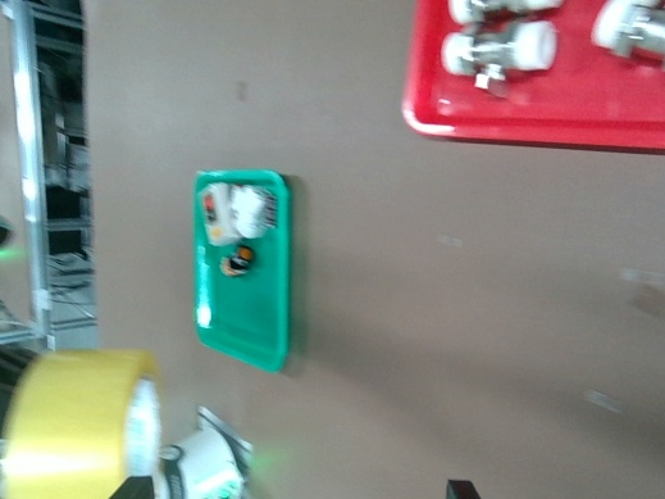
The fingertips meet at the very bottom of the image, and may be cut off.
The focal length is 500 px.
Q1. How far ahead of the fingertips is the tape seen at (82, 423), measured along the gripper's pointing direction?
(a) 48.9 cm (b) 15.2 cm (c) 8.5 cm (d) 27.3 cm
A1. c

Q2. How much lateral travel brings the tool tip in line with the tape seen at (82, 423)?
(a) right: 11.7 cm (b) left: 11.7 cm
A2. b

